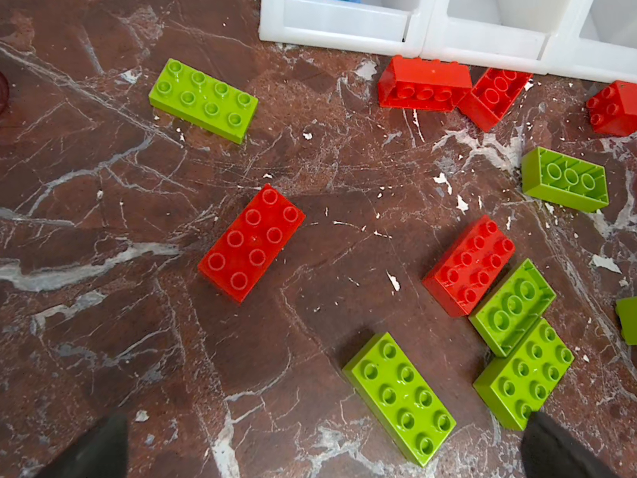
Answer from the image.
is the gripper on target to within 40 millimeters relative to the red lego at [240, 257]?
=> no
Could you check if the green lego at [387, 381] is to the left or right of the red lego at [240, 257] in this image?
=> right
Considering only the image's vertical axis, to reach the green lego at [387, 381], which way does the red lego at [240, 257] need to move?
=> down
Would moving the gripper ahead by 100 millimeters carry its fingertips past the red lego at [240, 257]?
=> no
